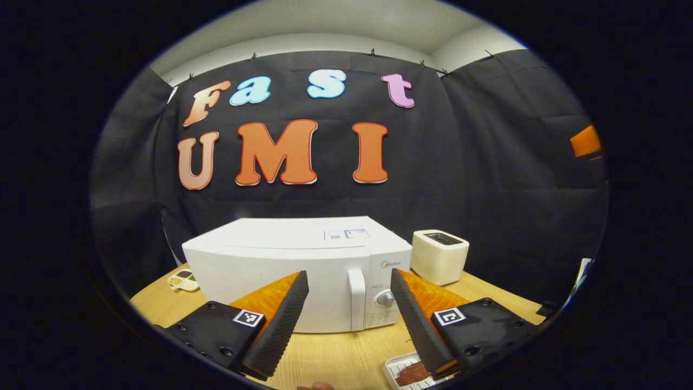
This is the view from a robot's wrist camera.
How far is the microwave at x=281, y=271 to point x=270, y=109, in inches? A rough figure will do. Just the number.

30

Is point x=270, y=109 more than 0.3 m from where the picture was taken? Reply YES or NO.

YES

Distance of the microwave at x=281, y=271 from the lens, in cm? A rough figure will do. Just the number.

23

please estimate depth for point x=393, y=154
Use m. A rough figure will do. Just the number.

0.76

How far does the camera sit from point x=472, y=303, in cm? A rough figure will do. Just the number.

6

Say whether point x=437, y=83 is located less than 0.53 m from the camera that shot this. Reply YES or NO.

NO

